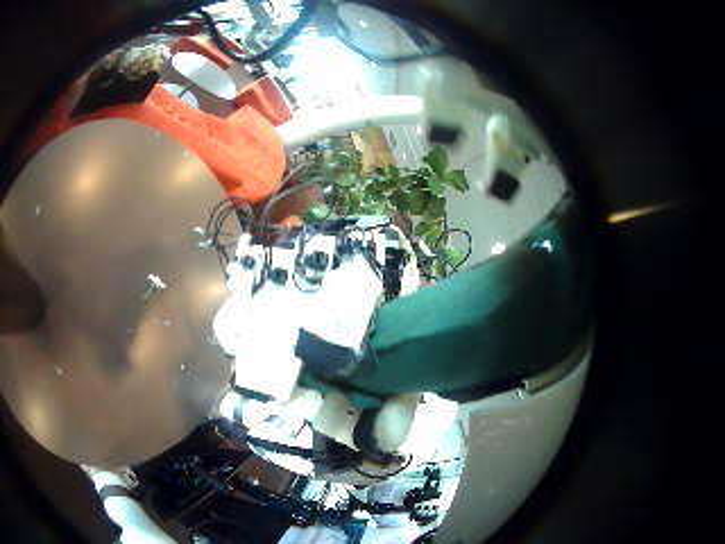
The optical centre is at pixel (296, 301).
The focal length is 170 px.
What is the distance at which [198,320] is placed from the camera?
0.429 m

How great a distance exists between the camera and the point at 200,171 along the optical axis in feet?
1.419

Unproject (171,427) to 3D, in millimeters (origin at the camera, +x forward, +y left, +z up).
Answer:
(296, 304, -311)

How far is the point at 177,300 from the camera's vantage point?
37.9 centimetres

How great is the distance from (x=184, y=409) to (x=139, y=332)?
0.746ft

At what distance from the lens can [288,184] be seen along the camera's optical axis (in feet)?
8.807

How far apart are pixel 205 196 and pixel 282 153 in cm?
223.3

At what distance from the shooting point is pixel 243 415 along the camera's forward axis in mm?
416

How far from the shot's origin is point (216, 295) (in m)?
0.495

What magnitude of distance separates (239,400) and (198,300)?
0.323m

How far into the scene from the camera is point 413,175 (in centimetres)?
112.1

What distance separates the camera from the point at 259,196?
4.440 feet

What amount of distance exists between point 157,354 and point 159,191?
1.368ft

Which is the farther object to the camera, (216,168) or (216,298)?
(216,168)

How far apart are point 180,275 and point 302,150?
4.416 m

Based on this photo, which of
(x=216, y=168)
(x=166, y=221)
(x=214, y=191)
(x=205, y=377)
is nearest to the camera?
(x=166, y=221)

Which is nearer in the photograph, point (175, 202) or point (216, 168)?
point (175, 202)

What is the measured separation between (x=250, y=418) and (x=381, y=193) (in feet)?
7.352

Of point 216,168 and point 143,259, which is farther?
point 216,168

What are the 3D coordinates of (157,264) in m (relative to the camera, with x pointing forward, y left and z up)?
(0.333, 0.328, 0.091)

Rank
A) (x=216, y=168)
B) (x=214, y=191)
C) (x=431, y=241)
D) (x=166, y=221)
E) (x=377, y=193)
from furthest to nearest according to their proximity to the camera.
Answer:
(x=377, y=193) → (x=431, y=241) → (x=216, y=168) → (x=214, y=191) → (x=166, y=221)

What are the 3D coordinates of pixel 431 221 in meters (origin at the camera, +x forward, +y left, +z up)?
(1.027, -1.093, 0.645)

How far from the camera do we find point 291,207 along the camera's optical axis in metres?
2.769
